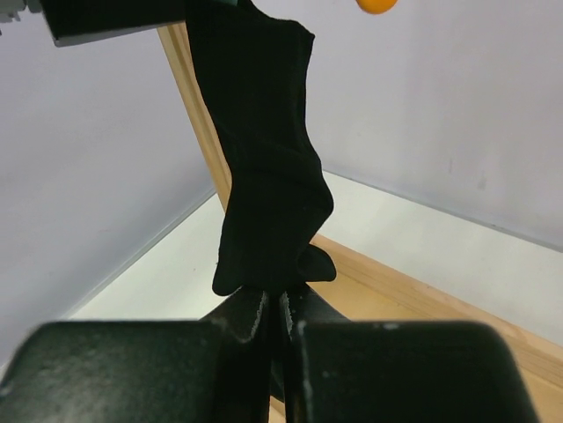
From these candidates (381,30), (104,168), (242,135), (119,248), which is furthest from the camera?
(119,248)

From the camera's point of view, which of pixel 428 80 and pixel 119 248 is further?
pixel 119 248

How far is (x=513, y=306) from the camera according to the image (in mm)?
440

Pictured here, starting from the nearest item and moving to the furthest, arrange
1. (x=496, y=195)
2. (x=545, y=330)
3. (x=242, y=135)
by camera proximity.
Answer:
(x=242, y=135), (x=545, y=330), (x=496, y=195)

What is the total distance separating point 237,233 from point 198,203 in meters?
0.638

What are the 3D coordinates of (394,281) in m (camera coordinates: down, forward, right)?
(0.088, 0.440, 0.147)

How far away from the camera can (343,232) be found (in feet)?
1.887

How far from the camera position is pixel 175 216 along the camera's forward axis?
0.736m

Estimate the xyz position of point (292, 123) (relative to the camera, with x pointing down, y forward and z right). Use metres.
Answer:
(-0.033, 0.129, 0.005)

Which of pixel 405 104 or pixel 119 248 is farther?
pixel 119 248

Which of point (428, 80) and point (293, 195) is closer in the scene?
point (293, 195)

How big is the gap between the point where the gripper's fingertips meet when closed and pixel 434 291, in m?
0.337

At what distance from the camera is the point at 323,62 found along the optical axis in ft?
1.840

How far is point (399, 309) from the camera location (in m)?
0.456

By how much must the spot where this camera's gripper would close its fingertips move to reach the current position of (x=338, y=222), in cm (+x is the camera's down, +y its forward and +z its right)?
(-0.4, 44.4, 10.2)

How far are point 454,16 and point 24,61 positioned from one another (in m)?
0.547

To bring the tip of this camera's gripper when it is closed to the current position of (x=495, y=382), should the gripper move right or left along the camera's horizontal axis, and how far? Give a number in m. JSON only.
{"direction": "right", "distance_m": 0.021}

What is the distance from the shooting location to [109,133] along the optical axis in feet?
1.855

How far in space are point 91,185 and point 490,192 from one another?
64.1 centimetres

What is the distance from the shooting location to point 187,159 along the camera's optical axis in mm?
712

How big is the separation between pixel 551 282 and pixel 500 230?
10.7cm

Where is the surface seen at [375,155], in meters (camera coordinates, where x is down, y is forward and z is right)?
(-0.102, 0.614, 0.170)

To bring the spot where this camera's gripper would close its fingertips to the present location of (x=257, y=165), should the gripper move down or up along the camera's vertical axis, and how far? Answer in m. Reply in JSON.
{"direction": "up", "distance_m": 0.038}

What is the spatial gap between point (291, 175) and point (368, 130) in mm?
501

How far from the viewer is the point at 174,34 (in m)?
0.212

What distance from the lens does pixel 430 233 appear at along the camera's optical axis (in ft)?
1.779

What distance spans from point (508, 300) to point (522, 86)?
26.9cm
